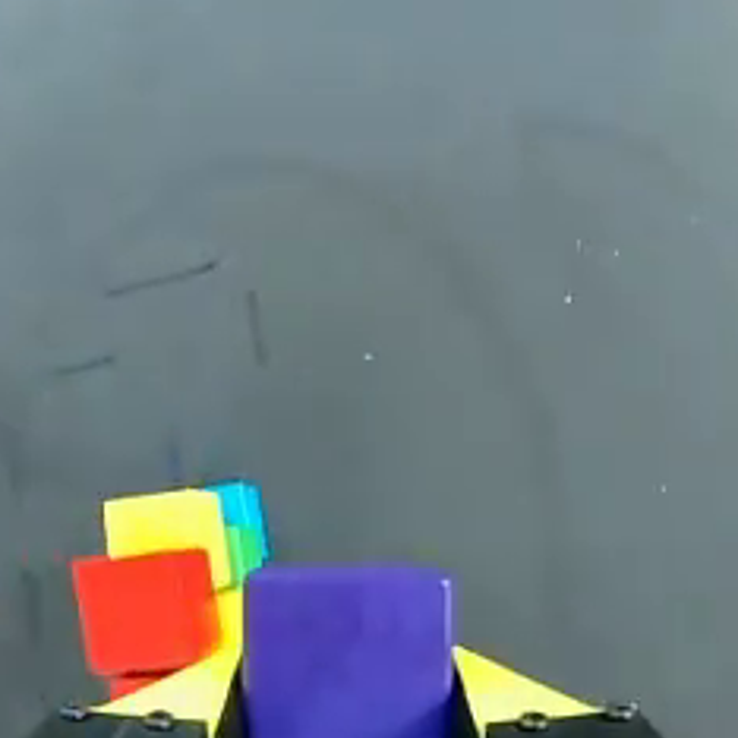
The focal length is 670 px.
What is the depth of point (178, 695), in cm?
9.4
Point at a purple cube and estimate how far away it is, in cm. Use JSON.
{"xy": [345, 641], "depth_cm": 10.2}
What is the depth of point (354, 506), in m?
0.276
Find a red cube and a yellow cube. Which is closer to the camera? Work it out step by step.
Red cube: at (146, 603), depth: about 15.7 cm
Yellow cube: at (168, 518), depth: about 19.2 cm
Compare the depths: 15.7 < 19.2
Answer: red cube
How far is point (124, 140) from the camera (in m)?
0.321
